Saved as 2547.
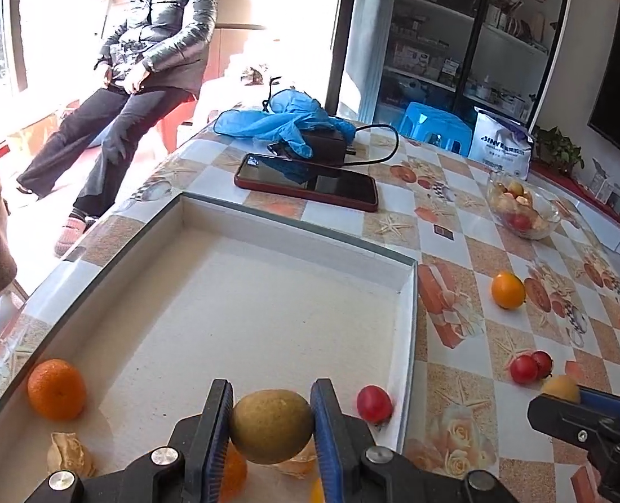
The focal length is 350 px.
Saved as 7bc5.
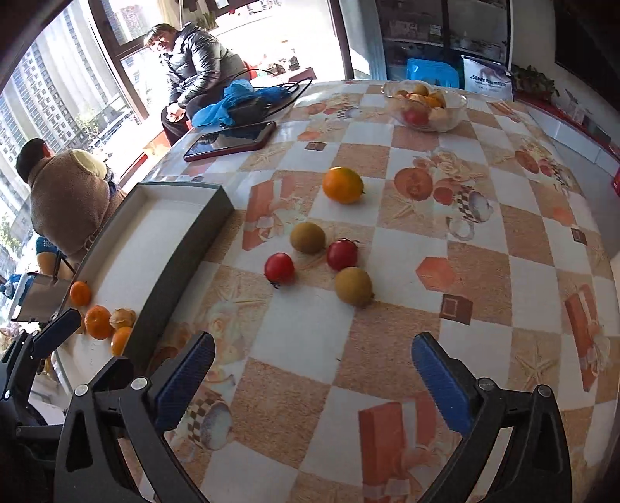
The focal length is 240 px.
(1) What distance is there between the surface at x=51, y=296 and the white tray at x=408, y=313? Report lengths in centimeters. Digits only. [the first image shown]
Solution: 26.6
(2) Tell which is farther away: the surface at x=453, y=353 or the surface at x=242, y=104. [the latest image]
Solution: surface at x=242, y=104
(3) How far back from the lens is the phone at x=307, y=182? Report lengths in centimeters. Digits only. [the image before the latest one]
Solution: 38.8
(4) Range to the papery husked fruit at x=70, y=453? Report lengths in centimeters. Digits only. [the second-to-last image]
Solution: 11.5
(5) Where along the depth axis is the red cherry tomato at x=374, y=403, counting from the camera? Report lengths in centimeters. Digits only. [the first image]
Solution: 18.3
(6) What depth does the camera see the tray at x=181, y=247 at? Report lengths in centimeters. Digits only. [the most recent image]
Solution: 18.9
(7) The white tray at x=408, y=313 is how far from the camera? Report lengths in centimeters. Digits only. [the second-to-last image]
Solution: 23.3
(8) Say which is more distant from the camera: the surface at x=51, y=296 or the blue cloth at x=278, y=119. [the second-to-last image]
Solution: blue cloth at x=278, y=119
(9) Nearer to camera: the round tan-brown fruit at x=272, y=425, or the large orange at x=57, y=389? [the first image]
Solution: round tan-brown fruit
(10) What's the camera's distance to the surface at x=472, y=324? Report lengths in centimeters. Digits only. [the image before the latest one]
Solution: 27.5
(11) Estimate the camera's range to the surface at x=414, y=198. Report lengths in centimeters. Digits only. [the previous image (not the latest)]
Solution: 42.4
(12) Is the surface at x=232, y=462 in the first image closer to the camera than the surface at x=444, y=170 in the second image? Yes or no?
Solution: yes
